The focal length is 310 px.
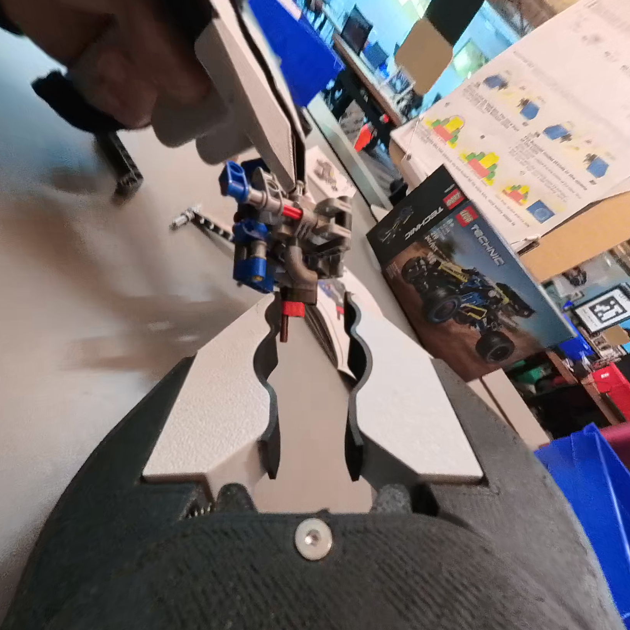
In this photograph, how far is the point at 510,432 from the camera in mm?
71

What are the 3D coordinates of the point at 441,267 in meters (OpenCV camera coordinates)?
(0.160, -0.060, 0.397)

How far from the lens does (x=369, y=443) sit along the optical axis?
68 mm

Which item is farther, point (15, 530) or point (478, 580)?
point (15, 530)

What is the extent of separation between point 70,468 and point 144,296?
0.300 feet

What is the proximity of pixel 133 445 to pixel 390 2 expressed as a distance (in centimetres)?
664.7

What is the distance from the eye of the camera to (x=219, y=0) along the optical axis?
0.129m

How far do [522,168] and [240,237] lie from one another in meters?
0.519

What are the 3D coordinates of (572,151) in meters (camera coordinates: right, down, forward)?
(0.374, -0.239, 0.462)

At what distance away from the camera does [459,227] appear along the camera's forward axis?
387 mm

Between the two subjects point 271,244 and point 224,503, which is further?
point 271,244

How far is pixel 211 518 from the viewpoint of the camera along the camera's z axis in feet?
0.167

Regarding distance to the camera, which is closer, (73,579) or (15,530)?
(73,579)

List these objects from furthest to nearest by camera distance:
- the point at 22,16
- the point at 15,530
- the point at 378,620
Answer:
the point at 22,16 → the point at 15,530 → the point at 378,620

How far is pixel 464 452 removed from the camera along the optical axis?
66 mm

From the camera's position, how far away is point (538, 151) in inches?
18.65

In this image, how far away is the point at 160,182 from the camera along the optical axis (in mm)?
236

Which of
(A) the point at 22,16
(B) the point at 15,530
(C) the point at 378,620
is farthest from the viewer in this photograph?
(A) the point at 22,16

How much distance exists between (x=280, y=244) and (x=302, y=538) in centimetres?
11.5

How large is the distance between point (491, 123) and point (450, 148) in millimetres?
71

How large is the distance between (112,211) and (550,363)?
79.20 inches

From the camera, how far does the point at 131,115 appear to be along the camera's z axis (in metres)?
0.177

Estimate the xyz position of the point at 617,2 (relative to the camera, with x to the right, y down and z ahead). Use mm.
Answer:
(481, -498, 513)
